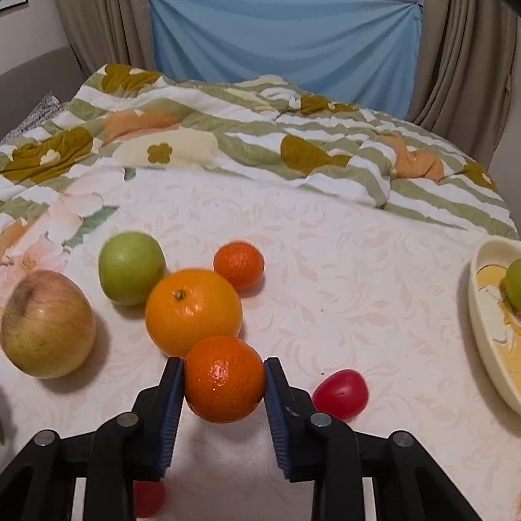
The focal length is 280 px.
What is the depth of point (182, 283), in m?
0.157
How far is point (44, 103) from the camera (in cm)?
90.3
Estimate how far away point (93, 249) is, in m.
0.245
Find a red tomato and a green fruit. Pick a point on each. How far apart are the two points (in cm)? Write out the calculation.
Red tomato: pixel (341, 395), depth ~ 13.9 cm
Green fruit: pixel (130, 259), depth ~ 17.6 cm
Difference in the image plane ~ 14.8 cm
Depth difference = 17.6 - 13.9 = 3.7 cm
Distance = sqrt(difference in the image plane**2 + depth difference**2) = sqrt(14.8**2 + 3.7**2) = 15.3 cm
